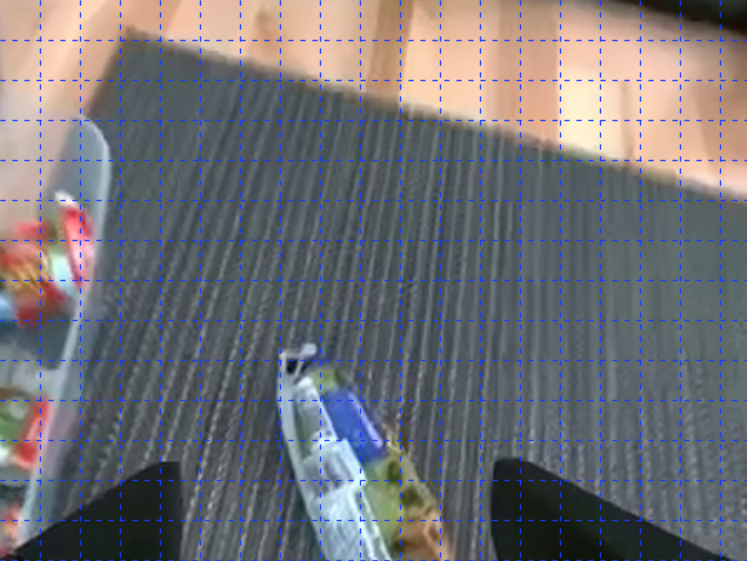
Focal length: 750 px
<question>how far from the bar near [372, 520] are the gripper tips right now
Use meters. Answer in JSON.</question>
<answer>{"estimate_m": 0.164}</answer>
